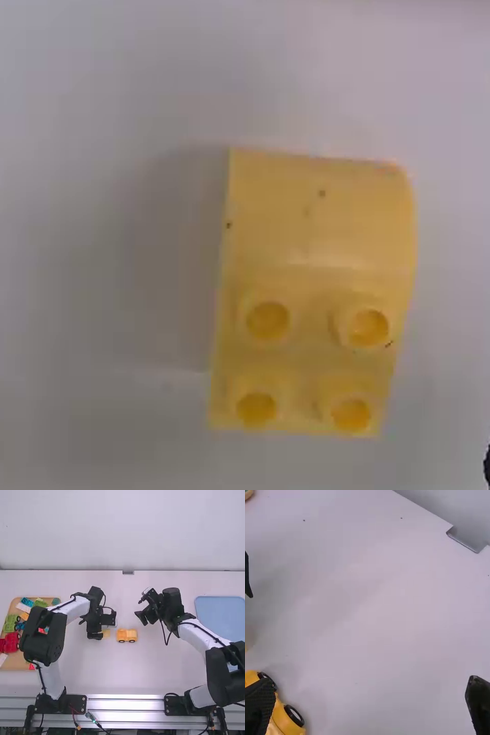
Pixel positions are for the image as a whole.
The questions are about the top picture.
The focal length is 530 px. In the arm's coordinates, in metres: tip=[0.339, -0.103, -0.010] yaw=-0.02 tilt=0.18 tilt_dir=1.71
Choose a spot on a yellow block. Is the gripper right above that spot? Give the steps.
Yellow block: pixel (310, 293)
Spot straight below the gripper: (236, 443)
Error right in the image: about 0.012 m
Error up in the image: about 0.029 m
Image right, in the arm's axes = (cos(yaw), sin(yaw)) = (cos(-0.02), sin(-0.02)) = (1.000, -0.020)
Image up, in the arm's axes = (-sin(yaw), cos(yaw)) = (0.020, 1.000)
Move = error right * image right + error up * image up = 0.012 * (1.000, -0.020) + 0.029 * (0.020, 1.000) = (0.013, 0.029) m
Goal = tip + move = (0.339, -0.103) + (0.013, 0.029) = (0.352, -0.074) m
Length of the move = sqrt(0.013^2 + 0.029^2) = 0.032 m
Lined up (within 0.02 m)? 0.032 >= 0.02, so no
